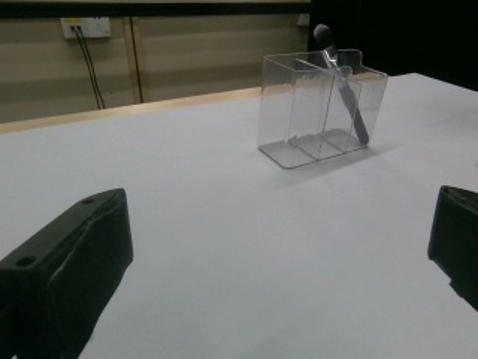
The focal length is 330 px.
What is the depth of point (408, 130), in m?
0.434
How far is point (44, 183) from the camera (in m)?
0.295
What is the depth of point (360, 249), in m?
0.243
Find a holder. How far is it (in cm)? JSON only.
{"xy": [320, 108], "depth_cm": 31.2}
